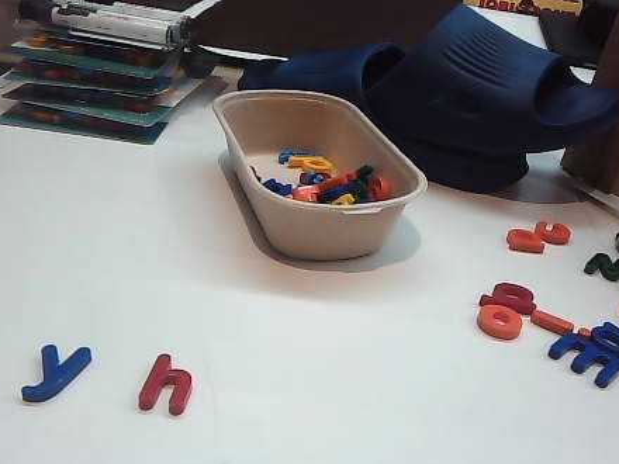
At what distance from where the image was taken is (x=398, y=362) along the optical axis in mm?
326

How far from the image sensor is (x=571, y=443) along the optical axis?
0.291 m

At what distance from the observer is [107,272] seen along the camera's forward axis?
0.363 meters

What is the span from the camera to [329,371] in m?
0.314

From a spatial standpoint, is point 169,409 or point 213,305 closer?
point 169,409

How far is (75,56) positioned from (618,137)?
444mm

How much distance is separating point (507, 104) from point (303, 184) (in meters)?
0.158

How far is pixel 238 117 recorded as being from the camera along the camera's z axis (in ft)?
1.629

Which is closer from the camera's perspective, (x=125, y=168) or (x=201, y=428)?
(x=201, y=428)

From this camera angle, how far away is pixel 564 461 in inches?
11.08

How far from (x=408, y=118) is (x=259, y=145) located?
0.119 meters

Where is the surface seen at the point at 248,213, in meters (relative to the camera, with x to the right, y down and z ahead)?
(-0.042, -0.013, 0.440)

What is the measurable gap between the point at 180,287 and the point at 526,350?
0.194 meters

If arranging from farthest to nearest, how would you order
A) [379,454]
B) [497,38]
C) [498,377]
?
[497,38] > [498,377] > [379,454]

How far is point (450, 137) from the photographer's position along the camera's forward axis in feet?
1.616

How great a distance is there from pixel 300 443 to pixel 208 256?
151 millimetres

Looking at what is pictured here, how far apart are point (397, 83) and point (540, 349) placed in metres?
0.241

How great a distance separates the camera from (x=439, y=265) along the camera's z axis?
0.411 metres

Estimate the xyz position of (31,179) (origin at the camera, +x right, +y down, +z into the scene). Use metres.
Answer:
(-0.193, -0.036, 0.446)

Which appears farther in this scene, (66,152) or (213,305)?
(66,152)

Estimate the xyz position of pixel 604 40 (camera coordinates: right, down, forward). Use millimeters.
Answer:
(422, -274, 945)

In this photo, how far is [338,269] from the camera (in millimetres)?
394

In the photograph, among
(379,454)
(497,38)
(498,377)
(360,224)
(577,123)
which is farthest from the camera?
(497,38)
